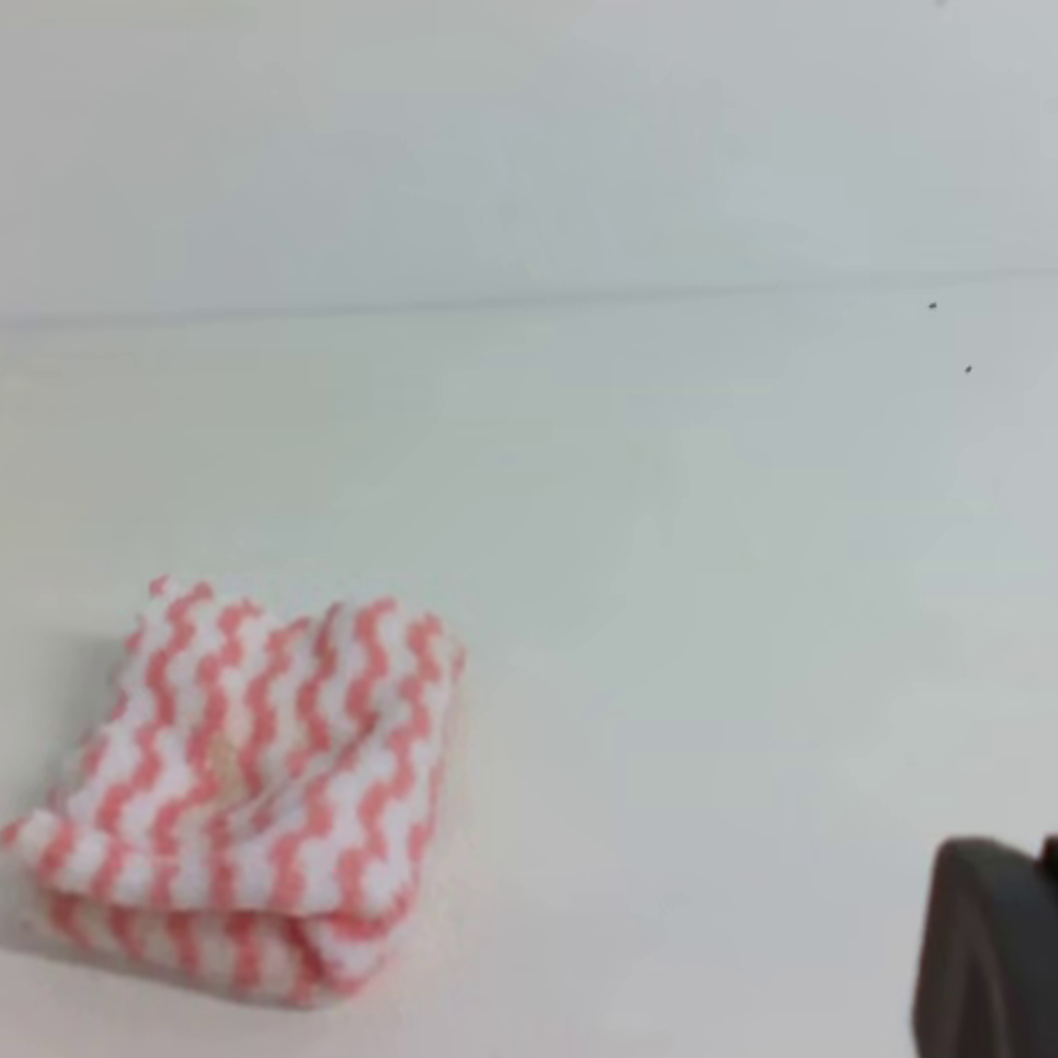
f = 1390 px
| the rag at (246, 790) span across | 0.092 metres. |
